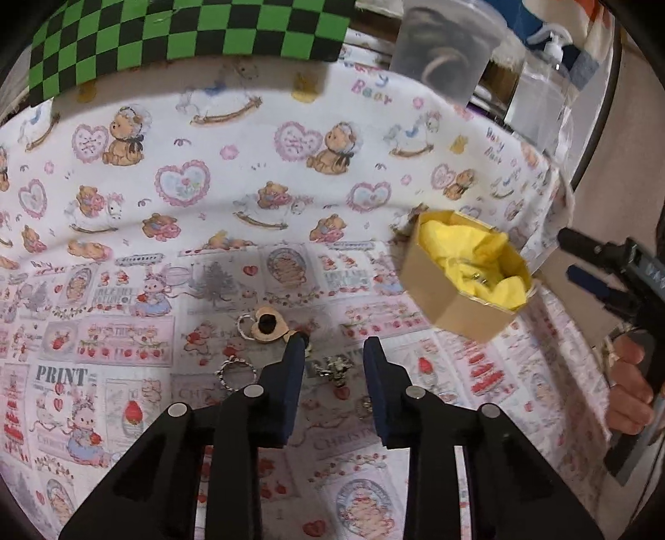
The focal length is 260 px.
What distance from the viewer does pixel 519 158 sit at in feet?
0.607

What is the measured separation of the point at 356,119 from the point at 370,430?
18.2 centimetres

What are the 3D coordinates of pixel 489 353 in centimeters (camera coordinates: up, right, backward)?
(-6.1, 12.6, -16.9)

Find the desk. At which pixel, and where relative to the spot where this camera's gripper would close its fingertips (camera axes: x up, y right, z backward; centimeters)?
(291,174), offset (10.0, -2.5, -2.2)

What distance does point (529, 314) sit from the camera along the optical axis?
21.3 centimetres

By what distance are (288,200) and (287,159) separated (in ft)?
0.102

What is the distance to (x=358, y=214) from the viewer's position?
0.651 ft

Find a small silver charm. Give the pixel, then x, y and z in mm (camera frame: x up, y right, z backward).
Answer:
(334, 369), at (-53, 2, -140)

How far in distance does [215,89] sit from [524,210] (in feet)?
1.179

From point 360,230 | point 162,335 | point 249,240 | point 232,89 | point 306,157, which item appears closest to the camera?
point 232,89

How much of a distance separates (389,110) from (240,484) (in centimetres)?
19.1

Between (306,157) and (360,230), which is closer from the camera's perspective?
(306,157)

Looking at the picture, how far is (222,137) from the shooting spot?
11.9 cm

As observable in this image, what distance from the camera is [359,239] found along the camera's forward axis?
0.725 ft

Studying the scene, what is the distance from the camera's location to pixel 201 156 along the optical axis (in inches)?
4.83

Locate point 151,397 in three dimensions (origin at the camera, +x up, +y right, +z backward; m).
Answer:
(-0.063, -0.094, -0.098)

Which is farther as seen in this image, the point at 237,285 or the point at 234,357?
the point at 237,285

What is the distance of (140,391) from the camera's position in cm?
9.7

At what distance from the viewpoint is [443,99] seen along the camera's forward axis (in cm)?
13.8
